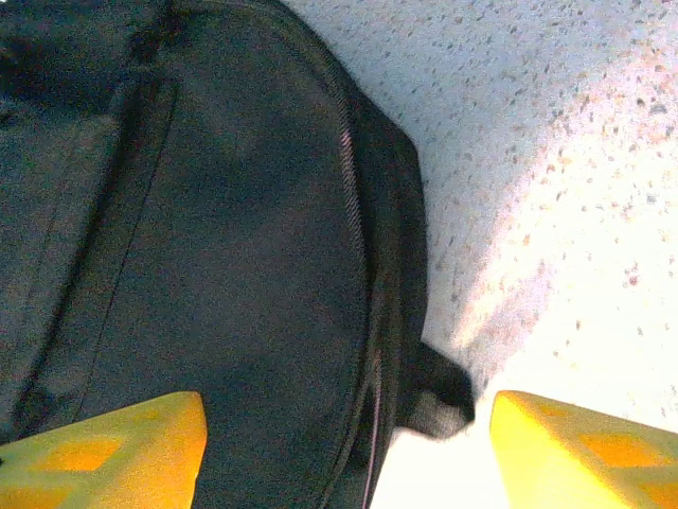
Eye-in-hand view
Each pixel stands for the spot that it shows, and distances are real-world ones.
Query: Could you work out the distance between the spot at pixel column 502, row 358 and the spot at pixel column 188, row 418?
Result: 15.4 cm
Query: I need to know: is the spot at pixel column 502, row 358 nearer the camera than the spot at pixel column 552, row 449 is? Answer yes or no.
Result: no
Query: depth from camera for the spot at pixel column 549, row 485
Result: 6.9 cm
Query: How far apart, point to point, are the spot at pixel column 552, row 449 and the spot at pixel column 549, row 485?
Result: 0.7 cm
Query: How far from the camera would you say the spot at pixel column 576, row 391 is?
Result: 17.7 cm
